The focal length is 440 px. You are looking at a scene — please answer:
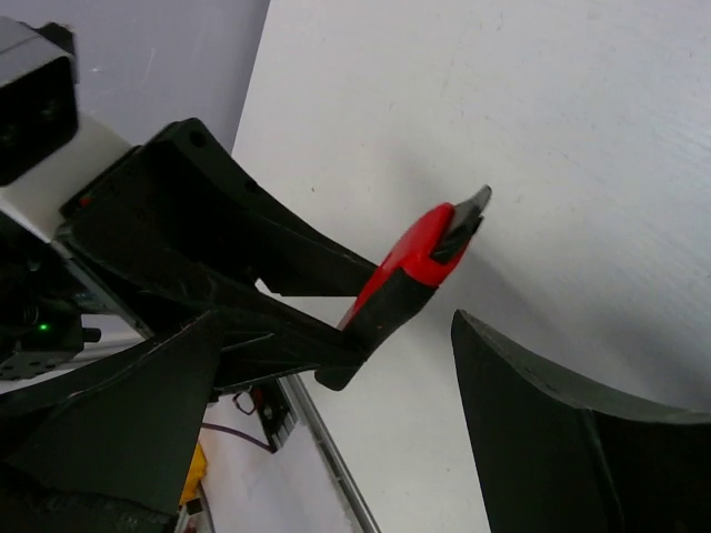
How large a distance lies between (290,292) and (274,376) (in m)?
0.05

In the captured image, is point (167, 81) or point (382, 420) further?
point (167, 81)

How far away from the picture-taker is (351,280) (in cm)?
21.1

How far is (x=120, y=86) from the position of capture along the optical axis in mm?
604

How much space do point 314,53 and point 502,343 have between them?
1.627 feet

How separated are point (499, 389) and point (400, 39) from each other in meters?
0.38

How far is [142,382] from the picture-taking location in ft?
0.30

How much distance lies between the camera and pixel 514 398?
0.09 m

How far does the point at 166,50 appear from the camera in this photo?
601 millimetres

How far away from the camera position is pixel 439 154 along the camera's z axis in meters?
0.37

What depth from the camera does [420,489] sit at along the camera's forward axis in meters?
0.40

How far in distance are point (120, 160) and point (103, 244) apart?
54 mm

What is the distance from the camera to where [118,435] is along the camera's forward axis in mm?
84

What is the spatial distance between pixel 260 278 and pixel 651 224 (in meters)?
0.22

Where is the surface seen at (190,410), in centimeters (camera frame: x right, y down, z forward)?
(-4.6, 3.8, 12.0)

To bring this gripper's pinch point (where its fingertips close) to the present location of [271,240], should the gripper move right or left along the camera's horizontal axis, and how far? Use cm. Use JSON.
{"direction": "left", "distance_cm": 3.4}

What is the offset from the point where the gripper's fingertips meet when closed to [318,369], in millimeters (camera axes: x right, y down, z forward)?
(-10, 26, 45)

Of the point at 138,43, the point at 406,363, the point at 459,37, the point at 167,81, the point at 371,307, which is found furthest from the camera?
the point at 167,81

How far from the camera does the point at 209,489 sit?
2.886 feet

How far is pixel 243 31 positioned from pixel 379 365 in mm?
521

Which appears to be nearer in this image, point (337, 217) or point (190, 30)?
point (337, 217)

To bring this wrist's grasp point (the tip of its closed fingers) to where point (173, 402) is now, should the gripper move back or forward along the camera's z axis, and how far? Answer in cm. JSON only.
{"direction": "back", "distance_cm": 4.0}

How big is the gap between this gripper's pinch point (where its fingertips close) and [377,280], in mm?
27

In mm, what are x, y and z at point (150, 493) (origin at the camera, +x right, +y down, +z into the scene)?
(-47, 50, 98)

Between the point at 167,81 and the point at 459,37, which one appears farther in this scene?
the point at 167,81

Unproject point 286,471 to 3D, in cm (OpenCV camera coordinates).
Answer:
(-9.7, 27.6, 60.2)

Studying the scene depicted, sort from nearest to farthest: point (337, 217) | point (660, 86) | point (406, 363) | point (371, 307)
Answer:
point (371, 307) < point (660, 86) < point (406, 363) < point (337, 217)
